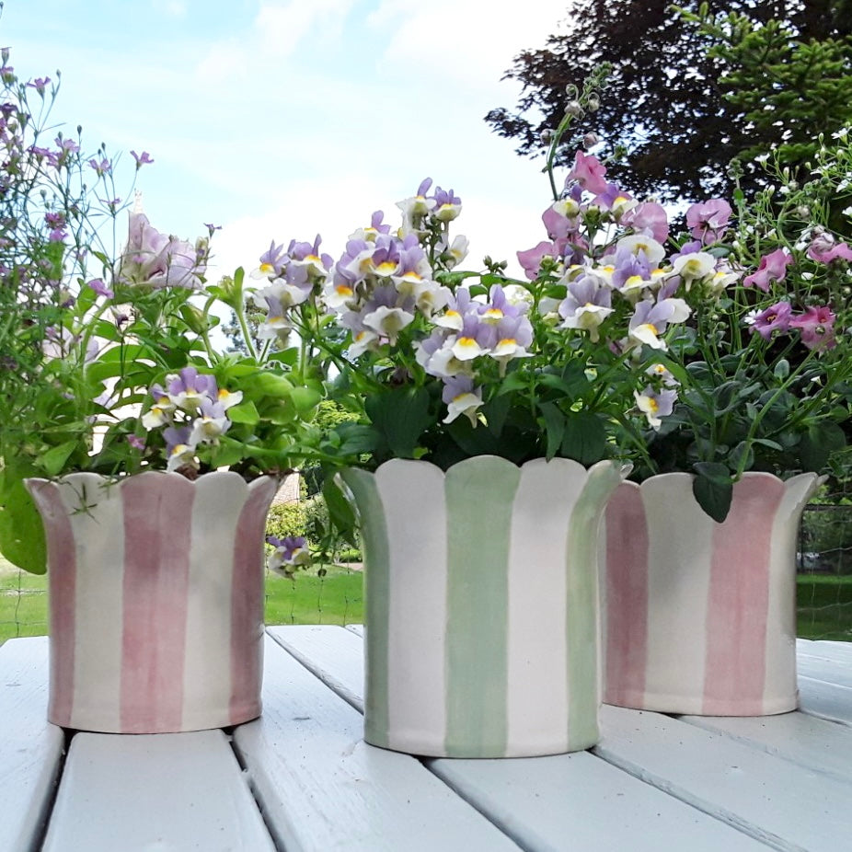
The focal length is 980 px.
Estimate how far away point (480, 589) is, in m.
0.598
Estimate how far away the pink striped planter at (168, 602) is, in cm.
65.0
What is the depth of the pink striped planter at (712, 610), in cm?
74.1
